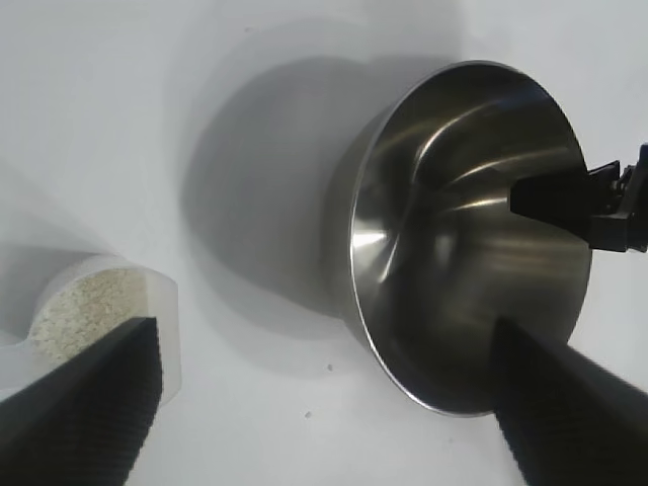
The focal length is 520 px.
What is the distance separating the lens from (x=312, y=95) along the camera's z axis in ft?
1.221

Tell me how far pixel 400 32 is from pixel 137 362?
0.364 meters

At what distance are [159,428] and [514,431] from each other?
0.906ft

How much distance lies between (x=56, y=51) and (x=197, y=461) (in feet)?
0.864

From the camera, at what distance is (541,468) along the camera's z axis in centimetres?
10.0

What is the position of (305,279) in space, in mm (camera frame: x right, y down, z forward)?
(-18, 36, 378)

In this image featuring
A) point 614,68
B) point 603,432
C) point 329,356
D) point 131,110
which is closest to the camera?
point 603,432

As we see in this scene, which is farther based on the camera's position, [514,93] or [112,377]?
[514,93]

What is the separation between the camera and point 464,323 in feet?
1.225

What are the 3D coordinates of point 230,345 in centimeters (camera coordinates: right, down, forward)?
(-6.7, 7.8, 35.1)

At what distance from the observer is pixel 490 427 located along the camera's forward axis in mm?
489

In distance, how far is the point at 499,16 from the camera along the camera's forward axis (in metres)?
0.466

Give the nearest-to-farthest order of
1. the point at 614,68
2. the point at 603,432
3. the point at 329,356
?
the point at 603,432
the point at 329,356
the point at 614,68

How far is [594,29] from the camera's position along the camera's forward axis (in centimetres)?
54.0

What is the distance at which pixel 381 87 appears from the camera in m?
0.403

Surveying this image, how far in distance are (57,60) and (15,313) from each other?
0.139 meters

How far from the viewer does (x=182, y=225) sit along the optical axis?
32.9 cm

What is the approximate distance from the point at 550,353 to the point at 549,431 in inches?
0.55

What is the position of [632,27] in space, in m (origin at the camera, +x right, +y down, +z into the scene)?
(0.328, -0.219, 0.574)

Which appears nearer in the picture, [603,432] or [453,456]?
[603,432]

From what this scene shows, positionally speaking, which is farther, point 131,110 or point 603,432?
point 131,110

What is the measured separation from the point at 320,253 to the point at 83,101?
0.596 ft

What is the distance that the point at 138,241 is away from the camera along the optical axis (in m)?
0.315
